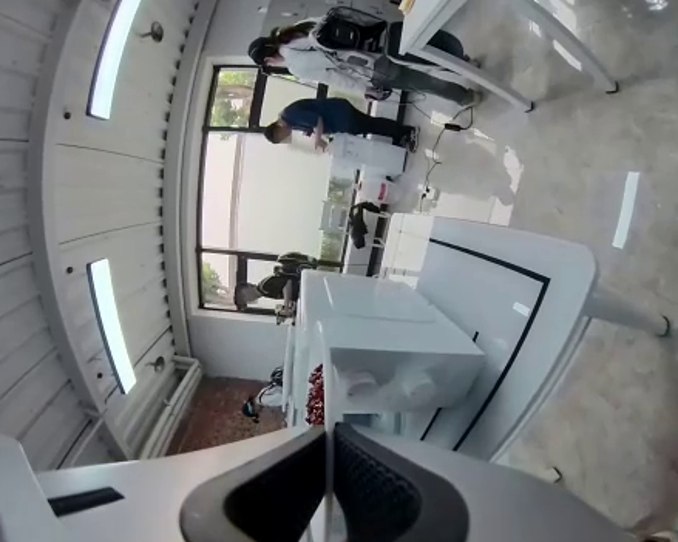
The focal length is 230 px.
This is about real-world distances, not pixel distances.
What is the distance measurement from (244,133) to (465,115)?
267.8cm

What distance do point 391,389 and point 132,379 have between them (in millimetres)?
2535

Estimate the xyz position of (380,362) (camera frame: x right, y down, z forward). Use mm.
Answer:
(47, 101, 246)

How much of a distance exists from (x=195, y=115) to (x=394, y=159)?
256.4 cm

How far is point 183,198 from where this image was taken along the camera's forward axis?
280.3 cm

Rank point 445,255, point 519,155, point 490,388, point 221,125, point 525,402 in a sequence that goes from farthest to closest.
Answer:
point 221,125, point 519,155, point 445,255, point 490,388, point 525,402

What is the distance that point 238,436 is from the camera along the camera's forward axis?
244.4cm

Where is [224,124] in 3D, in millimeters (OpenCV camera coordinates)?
(-1532, -2067, 2878)

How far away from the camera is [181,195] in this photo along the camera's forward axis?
2788mm

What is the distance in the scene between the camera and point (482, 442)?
252mm

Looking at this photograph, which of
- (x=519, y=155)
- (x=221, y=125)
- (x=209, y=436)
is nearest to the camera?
(x=519, y=155)

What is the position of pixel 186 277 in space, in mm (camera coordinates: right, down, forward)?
(-2218, 22, 3073)

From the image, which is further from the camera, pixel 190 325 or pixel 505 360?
pixel 190 325

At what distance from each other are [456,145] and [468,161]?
0.853 ft

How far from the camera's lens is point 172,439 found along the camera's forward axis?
2123 mm

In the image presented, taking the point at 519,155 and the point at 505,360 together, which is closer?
the point at 505,360

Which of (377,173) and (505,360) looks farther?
(377,173)

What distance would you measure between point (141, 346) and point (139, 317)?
0.379m

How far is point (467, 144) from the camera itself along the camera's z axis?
1.637m

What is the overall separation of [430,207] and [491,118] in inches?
35.86

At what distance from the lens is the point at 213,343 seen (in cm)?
333.2

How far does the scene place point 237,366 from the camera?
3463mm

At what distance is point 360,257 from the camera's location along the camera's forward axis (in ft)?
10.671
